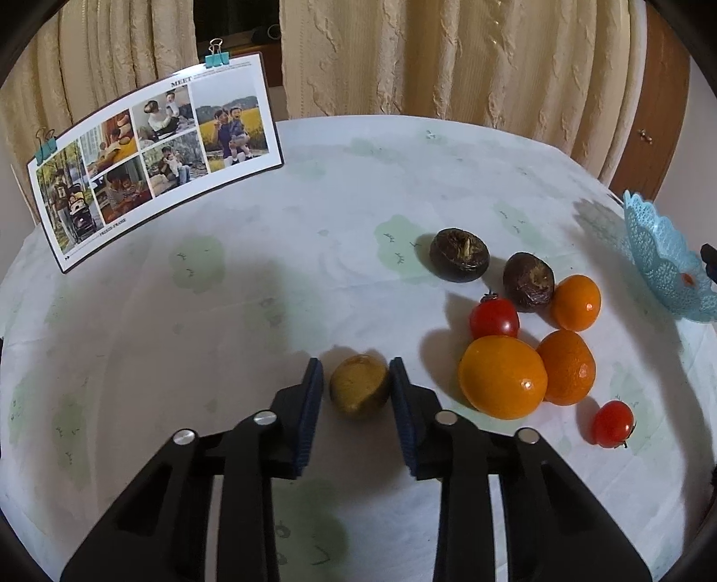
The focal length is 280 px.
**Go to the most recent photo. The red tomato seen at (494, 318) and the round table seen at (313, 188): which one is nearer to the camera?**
The red tomato

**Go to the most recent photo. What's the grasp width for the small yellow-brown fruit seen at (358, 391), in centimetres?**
~2.5 centimetres

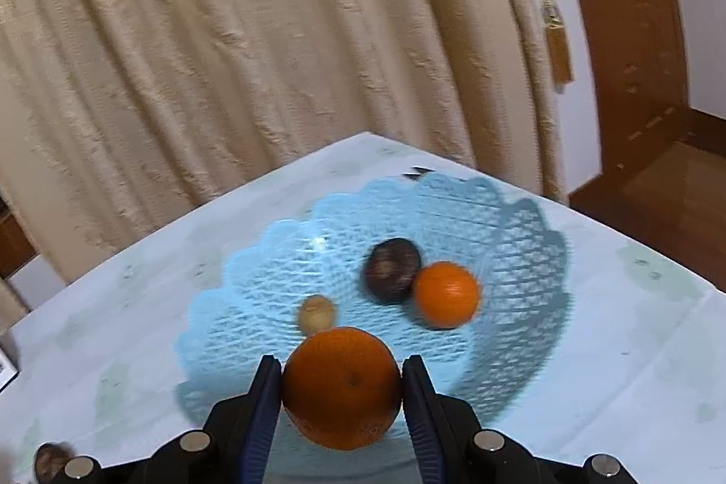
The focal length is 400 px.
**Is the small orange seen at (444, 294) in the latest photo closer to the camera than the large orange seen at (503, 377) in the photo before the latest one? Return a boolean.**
False

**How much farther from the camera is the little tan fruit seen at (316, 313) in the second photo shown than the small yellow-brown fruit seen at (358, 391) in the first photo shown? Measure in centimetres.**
13.9 centimetres

